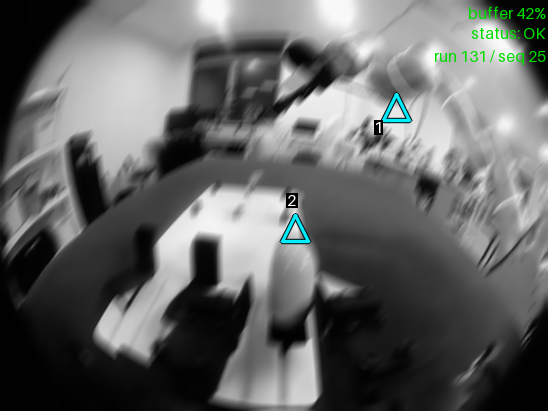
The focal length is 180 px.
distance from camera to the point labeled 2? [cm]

21.8 cm

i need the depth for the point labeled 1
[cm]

213.1 cm

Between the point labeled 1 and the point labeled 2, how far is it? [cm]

313.9 cm

